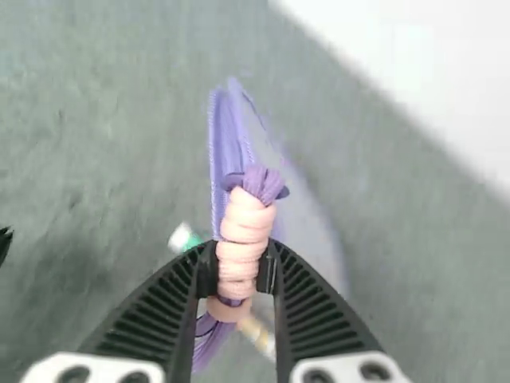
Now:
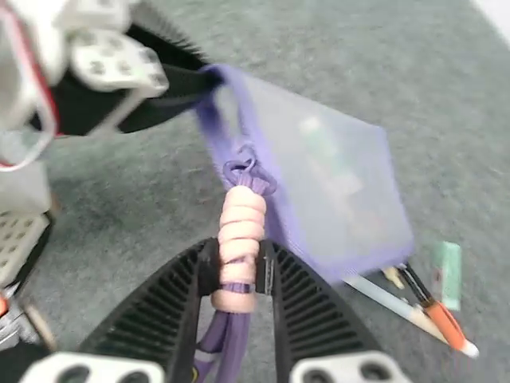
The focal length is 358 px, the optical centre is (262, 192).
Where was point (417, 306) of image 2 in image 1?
out of view
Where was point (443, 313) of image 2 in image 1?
out of view
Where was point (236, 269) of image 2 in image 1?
moved
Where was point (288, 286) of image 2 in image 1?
on the gripper
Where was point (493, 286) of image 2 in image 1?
[415, 365]
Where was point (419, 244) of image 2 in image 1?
hidden
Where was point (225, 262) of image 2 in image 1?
moved
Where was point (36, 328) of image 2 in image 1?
out of view
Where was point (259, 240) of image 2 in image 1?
moved
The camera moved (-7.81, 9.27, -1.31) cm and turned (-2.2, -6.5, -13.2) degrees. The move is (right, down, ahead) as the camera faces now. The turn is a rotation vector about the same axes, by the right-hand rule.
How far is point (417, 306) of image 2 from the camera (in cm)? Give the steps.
Same point in image 1: out of view, so can't triangulate
Estimated depth ≈ 32.0 cm
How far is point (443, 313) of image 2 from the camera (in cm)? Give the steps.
Same point in image 1: out of view, so can't triangulate
Estimated depth ≈ 30.6 cm
